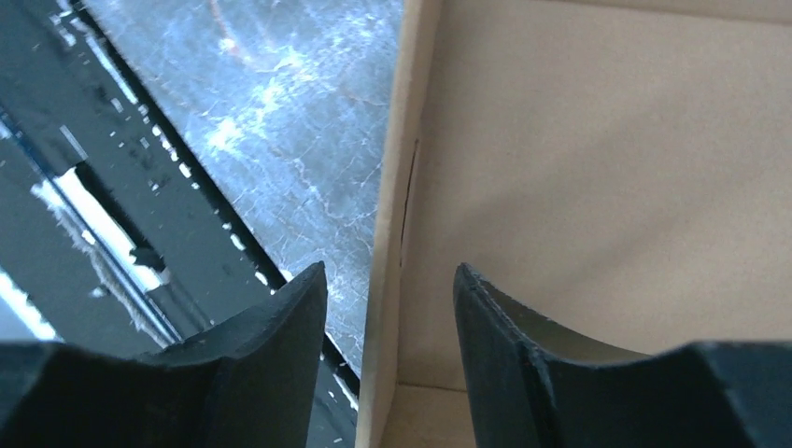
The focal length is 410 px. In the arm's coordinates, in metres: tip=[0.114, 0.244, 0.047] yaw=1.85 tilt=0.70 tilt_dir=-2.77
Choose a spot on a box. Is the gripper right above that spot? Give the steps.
Box: pixel (586, 165)
Where the gripper would land: (396, 248)
Error right in the image ≈ 0.082 m
Error up in the image ≈ 0.037 m
Image right, in the arm's axes = (cos(yaw), sin(yaw)) = (cos(1.85), sin(1.85)) = (-0.276, 0.961)
Image up, in the arm's axes = (-sin(yaw), cos(yaw)) = (-0.961, -0.276)
Move = error right × image right + error up × image up = 0.082 × (-0.276, 0.961) + 0.037 × (-0.961, -0.276) = (-0.058, 0.069) m
Target = tip + move = (0.114, 0.244) + (-0.058, 0.069) = (0.056, 0.313) m
Length of the move = √((-0.058)² + 0.069²) = 0.090 m
Lined up (within 0.02 m)? 0.090 ≥ 0.02, so no
